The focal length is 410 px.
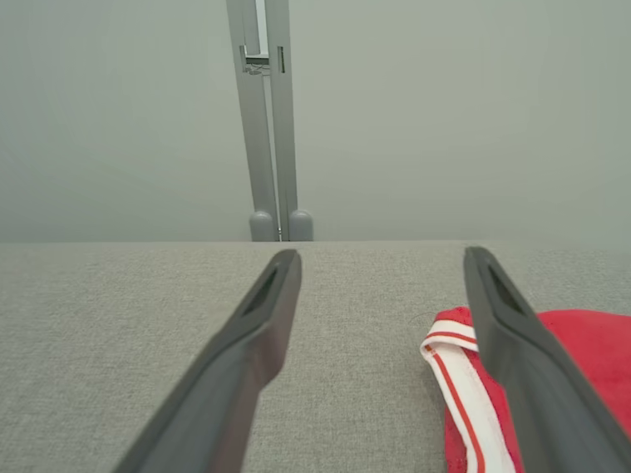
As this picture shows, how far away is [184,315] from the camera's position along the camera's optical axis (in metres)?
0.33

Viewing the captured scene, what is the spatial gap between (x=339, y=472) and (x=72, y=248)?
13.56 inches

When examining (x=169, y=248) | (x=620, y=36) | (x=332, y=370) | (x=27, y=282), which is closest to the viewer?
(x=332, y=370)

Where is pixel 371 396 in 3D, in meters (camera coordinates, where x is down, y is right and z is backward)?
(0.103, 0.036, -0.264)

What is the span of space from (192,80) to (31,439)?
1.592 ft

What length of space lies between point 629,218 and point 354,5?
610mm

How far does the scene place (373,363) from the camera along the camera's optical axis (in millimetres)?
287

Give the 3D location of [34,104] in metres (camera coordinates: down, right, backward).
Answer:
(-0.190, -0.400, -0.626)

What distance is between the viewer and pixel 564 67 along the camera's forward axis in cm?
55.5

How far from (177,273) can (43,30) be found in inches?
16.85

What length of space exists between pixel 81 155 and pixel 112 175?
5.1 centimetres

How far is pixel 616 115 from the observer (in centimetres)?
58.6

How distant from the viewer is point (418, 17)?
53.5cm

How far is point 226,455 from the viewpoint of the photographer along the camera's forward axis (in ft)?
0.22

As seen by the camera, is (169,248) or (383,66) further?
(383,66)

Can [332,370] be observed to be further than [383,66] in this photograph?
No

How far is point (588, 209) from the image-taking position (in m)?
0.68

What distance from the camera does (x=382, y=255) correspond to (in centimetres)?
40.6

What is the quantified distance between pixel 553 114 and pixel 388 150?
10.34 inches

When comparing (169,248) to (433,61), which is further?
(433,61)

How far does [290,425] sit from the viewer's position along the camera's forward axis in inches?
9.87

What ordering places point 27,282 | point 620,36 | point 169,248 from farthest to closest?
1. point 620,36
2. point 169,248
3. point 27,282

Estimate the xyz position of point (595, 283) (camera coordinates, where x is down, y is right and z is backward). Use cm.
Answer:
(4.5, 26.4, -35.8)
